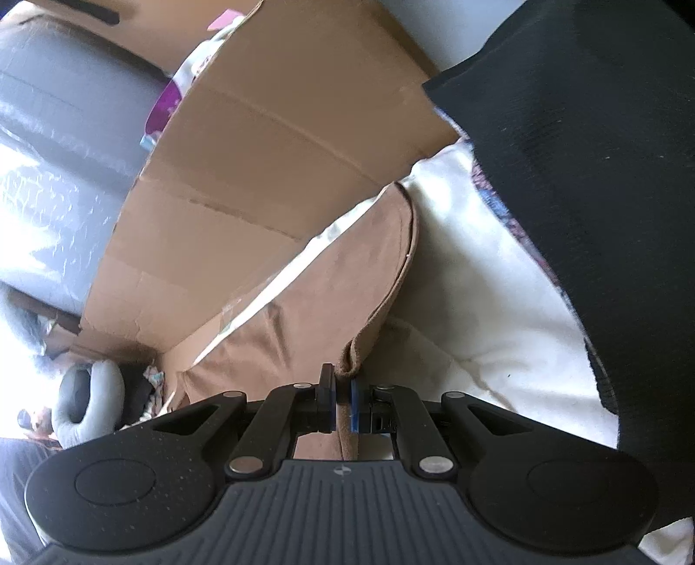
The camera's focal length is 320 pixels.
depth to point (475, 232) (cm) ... 21.2
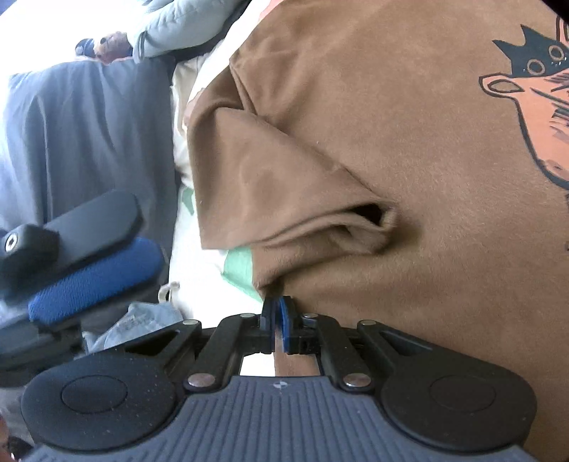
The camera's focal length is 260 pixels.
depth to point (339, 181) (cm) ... 12.1
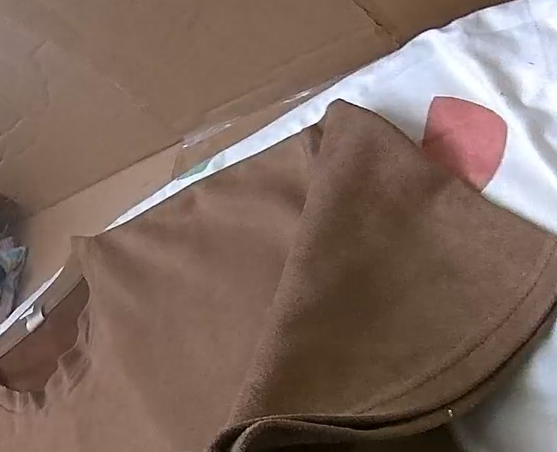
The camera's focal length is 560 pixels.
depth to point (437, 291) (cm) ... 21.1
